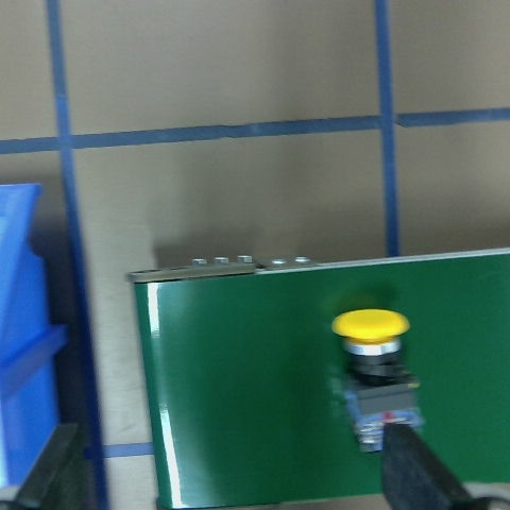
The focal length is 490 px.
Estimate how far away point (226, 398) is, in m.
0.309
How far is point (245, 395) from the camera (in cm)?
30.9
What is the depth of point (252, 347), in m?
0.307
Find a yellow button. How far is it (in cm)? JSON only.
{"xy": [371, 324], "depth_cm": 29.5}
